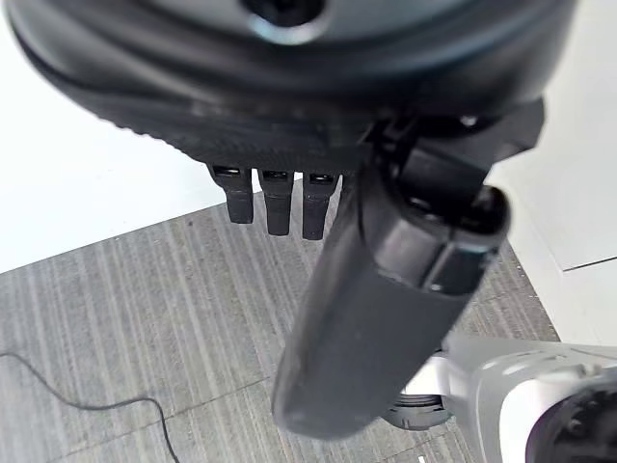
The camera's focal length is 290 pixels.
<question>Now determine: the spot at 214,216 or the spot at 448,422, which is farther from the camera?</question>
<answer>the spot at 214,216</answer>
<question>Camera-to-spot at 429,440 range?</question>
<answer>57.7 cm</answer>
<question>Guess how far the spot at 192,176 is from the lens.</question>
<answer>59.3 cm</answer>
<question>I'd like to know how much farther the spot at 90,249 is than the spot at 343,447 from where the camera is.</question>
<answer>10.2 cm</answer>
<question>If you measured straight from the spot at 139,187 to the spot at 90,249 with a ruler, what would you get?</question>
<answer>28.4 cm</answer>
